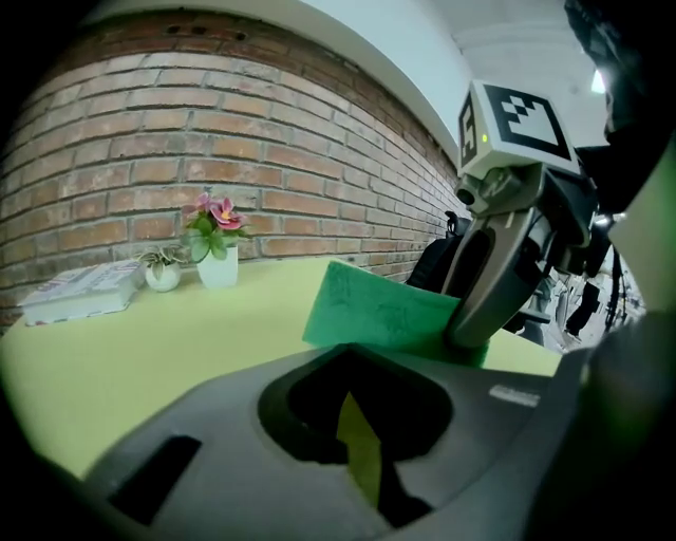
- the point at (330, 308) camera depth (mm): 124
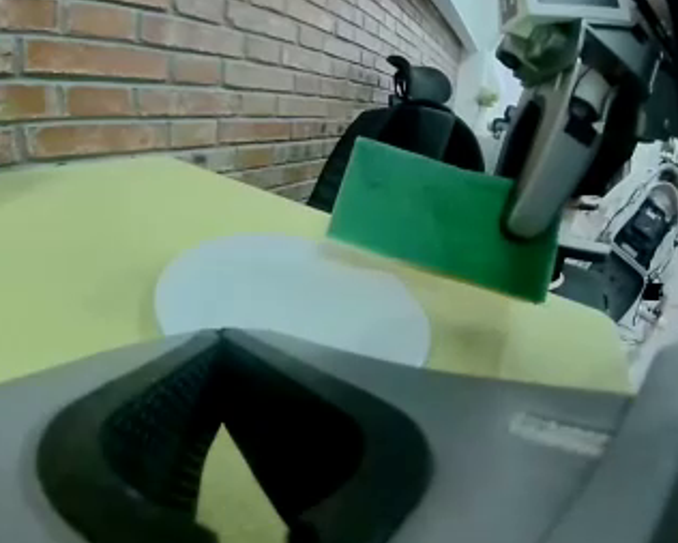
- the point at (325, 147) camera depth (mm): 932
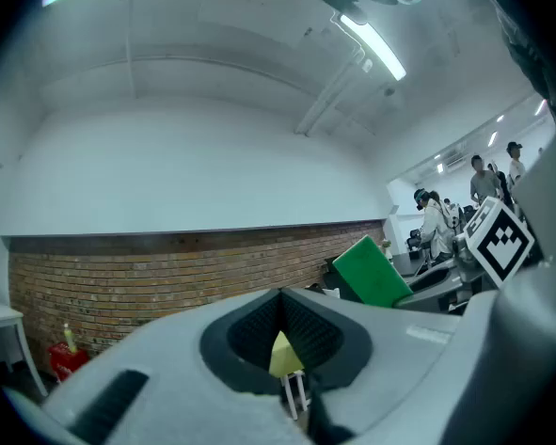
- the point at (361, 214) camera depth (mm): 1896
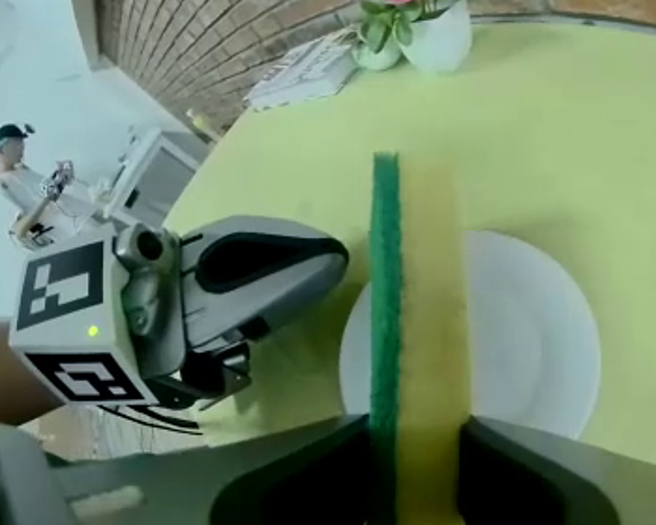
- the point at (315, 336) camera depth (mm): 223
